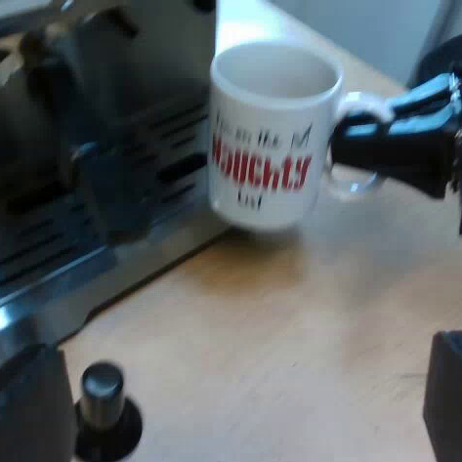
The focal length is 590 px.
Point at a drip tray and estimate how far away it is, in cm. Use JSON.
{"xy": [15, 271], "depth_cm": 39.9}
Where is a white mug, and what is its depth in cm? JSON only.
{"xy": [277, 105], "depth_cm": 36.6}
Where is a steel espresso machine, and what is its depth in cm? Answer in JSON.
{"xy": [61, 109], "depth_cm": 29.0}
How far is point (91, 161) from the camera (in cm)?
27.3
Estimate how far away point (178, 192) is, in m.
0.47
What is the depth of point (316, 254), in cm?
52.6
